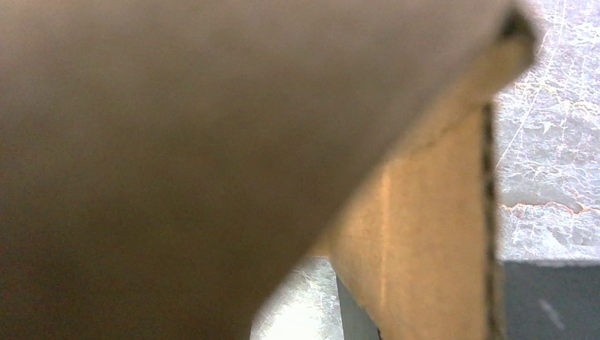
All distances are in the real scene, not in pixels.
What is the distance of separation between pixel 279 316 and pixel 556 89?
0.620 ft

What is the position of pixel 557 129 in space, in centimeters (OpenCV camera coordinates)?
(13.0, -2.1, 15.4)

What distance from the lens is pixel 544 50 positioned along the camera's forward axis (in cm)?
15.5

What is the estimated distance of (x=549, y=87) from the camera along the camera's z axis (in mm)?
155

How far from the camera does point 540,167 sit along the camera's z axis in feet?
0.509

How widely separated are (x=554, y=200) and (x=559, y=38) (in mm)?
82

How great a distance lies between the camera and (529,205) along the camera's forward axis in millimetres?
156

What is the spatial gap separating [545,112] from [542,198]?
0.044 meters

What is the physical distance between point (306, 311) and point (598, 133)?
0.575 feet

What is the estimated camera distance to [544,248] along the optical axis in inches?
6.09

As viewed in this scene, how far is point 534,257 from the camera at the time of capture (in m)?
0.155

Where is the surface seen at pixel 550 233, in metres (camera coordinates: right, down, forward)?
(0.127, 0.032, 0.154)

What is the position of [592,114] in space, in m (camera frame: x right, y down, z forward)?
(0.145, -0.028, 0.152)

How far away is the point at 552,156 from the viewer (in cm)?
15.4

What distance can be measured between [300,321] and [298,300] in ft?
0.039

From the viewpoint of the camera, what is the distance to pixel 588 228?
152 mm

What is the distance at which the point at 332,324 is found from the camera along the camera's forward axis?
0.559 ft
